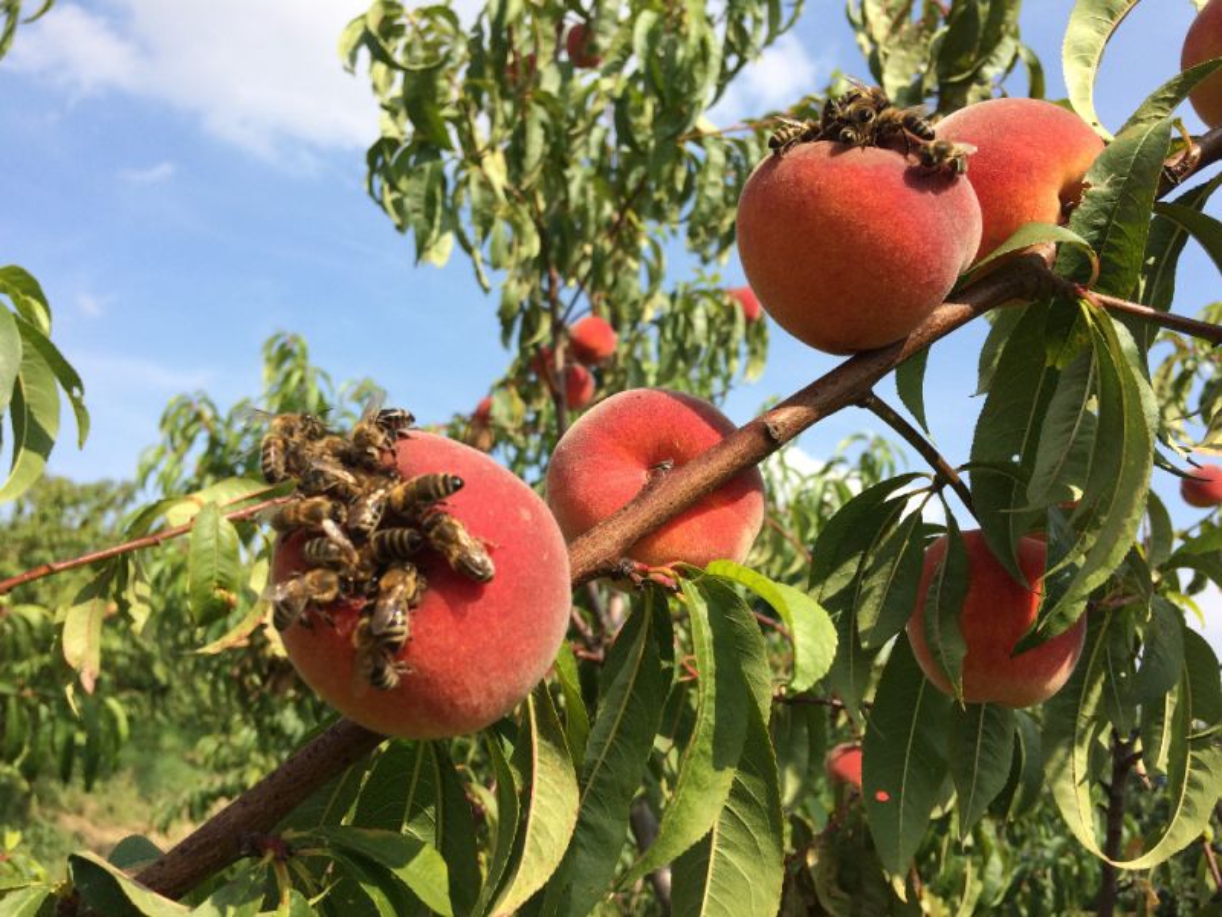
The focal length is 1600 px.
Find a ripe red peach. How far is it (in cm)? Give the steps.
Pixel: (455, 612)
Edge pixels: (364, 725), (538, 499)
Span in the image = sqrt((538 - 364)**2 + (725 - 499)**2) = 285 px
Real span ~ 6.9 cm
Distance = focal length * real span / span in the image = 1600 * 6.9 / 285 = 38.7 cm
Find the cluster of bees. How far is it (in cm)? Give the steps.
Pixel: (361, 531)
Edge pixels: (315, 417), (407, 671)
Span in the image = sqrt((407 - 315)**2 + (671 - 417)**2) = 270 px
Real span ~ 6.4 cm
Distance = focal length * real span / span in the image = 1600 * 6.4 / 270 = 37.9 cm
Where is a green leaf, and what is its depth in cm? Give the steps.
Pixel: (1108, 479)
Edge pixels: (1062, 631), (1132, 341)
Span in the image = sqrt((1132 - 1062)**2 + (631 - 341)**2) = 298 px
Real span ~ 8.3 cm
Distance = focal length * real span / span in the image = 1600 * 8.3 / 298 = 44.6 cm
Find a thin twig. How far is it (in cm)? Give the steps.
Pixel: (918, 445)
Edge pixels: (866, 393), (975, 514)
Span in the image = sqrt((975 - 866)**2 + (514 - 393)**2) = 163 px
Real span ~ 5.0 cm
Distance = focal length * real span / span in the image = 1600 * 5.0 / 163 = 49.1 cm
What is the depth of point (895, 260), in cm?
44.9
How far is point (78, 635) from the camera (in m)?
0.626
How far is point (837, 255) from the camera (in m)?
0.455
